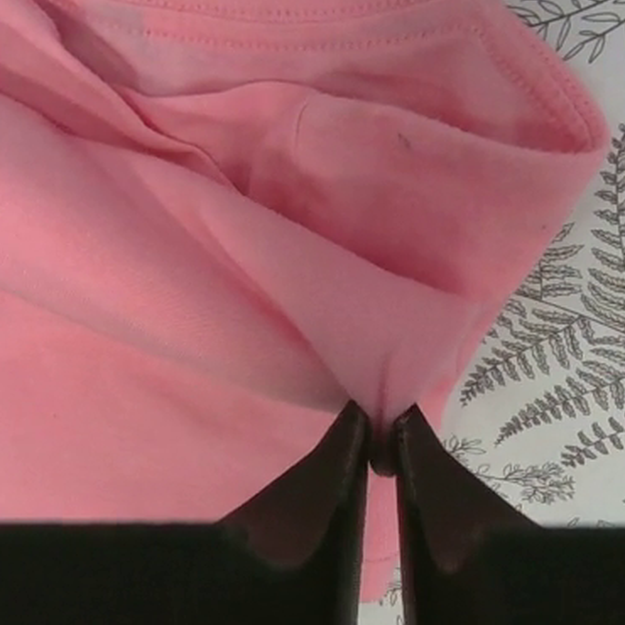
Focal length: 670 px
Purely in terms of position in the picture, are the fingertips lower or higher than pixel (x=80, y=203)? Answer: Lower
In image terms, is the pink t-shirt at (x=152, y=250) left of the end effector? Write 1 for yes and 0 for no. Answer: 1
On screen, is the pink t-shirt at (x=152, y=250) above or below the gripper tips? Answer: Above
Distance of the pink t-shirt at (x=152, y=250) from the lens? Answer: About 152 mm
